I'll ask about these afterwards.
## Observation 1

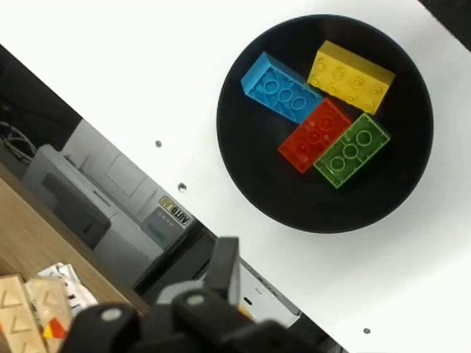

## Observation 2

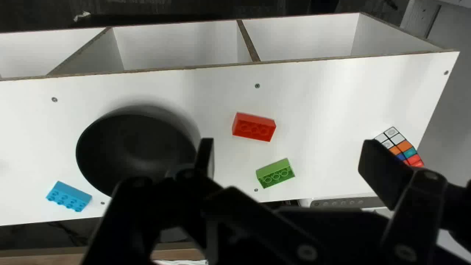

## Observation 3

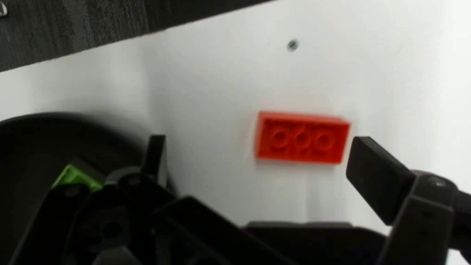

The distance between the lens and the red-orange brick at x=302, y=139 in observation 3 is twenty-six centimetres.
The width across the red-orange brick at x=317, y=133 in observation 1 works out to three centimetres.
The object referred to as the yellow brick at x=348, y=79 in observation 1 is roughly six centimetres long.
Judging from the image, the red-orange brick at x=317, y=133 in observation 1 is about seven centimetres long.
